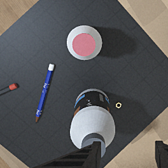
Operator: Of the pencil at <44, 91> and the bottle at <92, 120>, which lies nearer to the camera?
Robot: bottle
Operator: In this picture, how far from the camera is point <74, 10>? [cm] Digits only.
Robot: 39.2
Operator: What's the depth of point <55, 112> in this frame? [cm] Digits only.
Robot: 44.1
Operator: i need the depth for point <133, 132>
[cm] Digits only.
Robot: 44.8
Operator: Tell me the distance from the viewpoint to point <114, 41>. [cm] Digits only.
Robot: 40.3
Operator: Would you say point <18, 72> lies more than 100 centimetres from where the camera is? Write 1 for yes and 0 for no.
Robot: 0
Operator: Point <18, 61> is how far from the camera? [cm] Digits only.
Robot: 41.9
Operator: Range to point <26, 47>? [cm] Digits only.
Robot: 41.2
